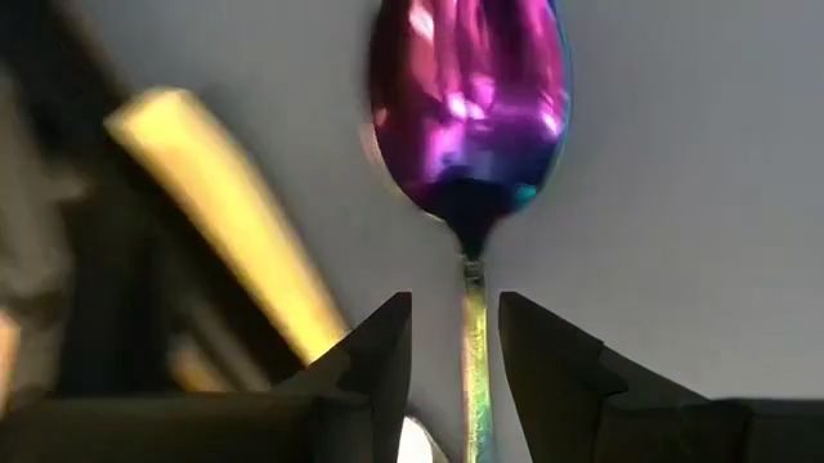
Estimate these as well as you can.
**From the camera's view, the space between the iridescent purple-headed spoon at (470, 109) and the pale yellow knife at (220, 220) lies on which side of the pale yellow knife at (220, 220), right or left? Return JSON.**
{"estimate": "right"}

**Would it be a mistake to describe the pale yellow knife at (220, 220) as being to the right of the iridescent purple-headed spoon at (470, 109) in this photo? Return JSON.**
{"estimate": "yes"}

